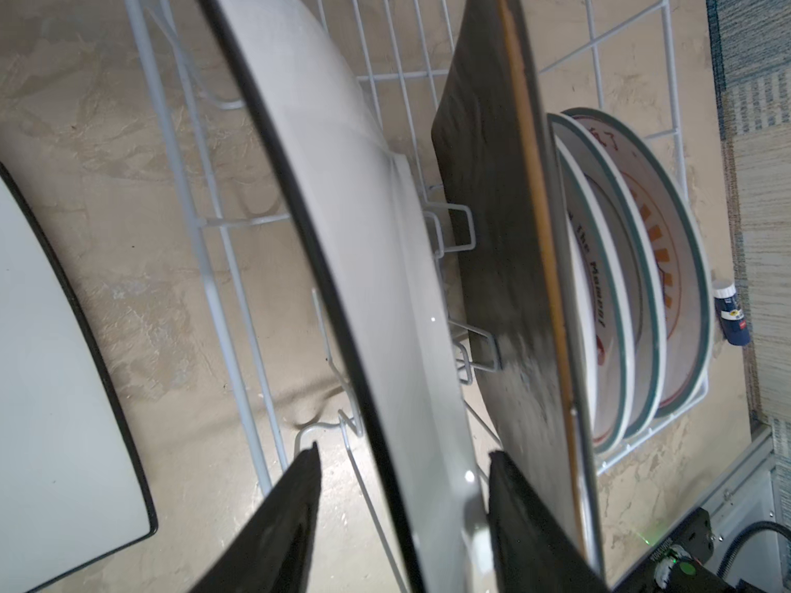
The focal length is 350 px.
How far does the hand need to go straight ahead to be even with the round plate seen at column 665, row 212?
(A) 3.6 inches
(B) 6.9 inches
(C) 13.2 inches
(A)
How much should the hand move in the plane at right angles to the fingers to point right at the outer white plate seen at column 599, row 258?
(A) 3.2 inches left and 1.2 inches up
(B) 3.2 inches right and 1.2 inches down
(C) 3.2 inches right and 1.2 inches up
(D) 3.2 inches left and 1.2 inches down
(C)
how do i move the hand so it points straight at the round plate seen at column 665, row 212, left/right and up/down
(A) 4.9 inches left and 1.5 inches up
(B) 4.9 inches left and 1.5 inches down
(C) 4.9 inches right and 1.5 inches down
(D) 4.9 inches right and 1.5 inches up
(D)
